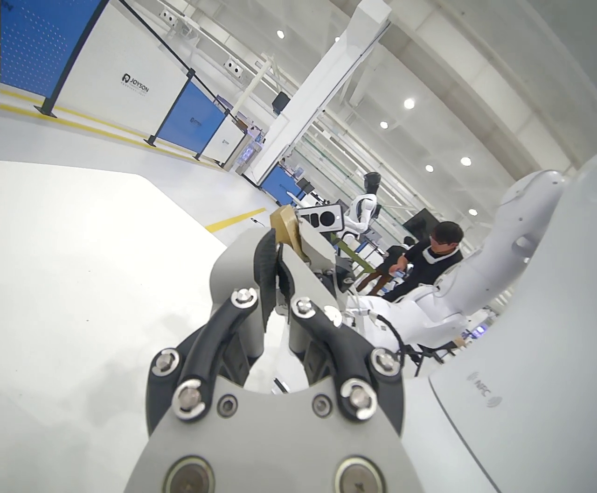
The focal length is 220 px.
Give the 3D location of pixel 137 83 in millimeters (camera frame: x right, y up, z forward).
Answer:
(-1613, 1837, 2343)

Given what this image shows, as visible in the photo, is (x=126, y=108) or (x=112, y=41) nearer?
(x=112, y=41)

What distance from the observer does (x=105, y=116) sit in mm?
2321

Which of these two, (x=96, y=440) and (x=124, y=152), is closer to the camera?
(x=96, y=440)

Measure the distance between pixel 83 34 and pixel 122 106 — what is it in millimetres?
878

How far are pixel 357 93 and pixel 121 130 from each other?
21.179 ft

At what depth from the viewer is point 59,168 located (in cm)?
41.3

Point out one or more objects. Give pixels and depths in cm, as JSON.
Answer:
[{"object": "worktop", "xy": [70, 243], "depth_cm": 31.7}]

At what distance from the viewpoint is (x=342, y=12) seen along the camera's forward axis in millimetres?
5054

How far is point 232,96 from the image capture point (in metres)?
5.943

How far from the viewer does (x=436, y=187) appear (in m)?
7.084

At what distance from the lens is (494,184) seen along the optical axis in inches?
241.99

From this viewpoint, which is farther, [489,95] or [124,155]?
[489,95]

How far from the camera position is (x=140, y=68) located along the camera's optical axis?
223.4 cm

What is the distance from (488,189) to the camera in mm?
6333

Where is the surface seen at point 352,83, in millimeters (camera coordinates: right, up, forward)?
(2092, 4919, 6438)

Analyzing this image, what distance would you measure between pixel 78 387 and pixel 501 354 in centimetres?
42.7

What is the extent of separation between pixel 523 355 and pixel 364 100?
8.206 metres
